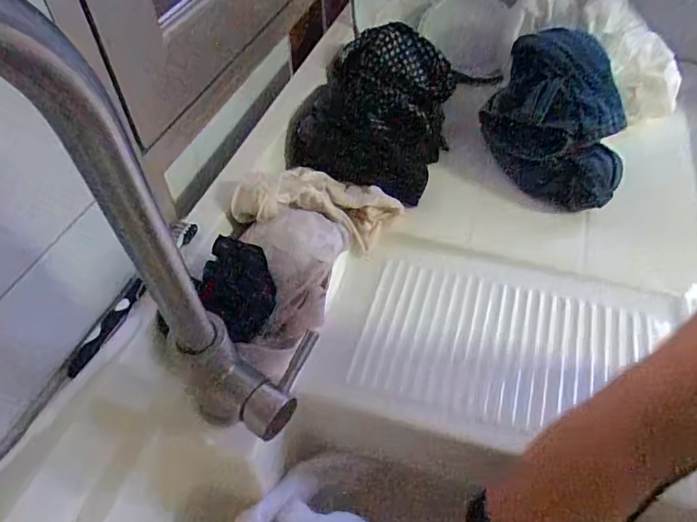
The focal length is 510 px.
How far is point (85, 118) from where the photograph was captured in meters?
0.217

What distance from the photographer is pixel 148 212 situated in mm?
278

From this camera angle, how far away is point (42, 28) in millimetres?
181

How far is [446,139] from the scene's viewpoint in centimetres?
71.6

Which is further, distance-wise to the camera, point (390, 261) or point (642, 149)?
point (642, 149)

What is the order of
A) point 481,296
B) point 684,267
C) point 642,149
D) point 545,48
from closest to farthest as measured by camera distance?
point 481,296, point 545,48, point 642,149, point 684,267

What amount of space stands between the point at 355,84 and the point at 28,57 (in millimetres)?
568

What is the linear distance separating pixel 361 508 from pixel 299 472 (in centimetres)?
7.0

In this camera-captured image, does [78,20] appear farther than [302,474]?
No

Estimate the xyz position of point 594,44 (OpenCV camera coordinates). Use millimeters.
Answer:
(325, -286, 667)

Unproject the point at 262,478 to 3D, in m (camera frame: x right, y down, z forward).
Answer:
(-0.084, 0.214, 0.498)

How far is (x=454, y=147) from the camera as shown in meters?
0.718

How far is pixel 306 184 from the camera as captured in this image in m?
0.583

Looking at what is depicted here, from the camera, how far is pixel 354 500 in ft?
1.631

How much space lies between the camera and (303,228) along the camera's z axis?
1.774ft

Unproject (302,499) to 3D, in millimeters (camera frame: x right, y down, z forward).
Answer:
(-45, 235, 498)

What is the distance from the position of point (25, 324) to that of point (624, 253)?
90.4 centimetres

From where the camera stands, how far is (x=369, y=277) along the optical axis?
23.00 inches

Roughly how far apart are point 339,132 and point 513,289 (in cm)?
31.7

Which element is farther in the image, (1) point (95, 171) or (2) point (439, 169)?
(2) point (439, 169)

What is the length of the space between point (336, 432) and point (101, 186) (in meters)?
0.346

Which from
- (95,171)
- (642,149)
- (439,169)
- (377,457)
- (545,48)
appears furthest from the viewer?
(642,149)

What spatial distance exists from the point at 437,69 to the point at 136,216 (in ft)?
1.943
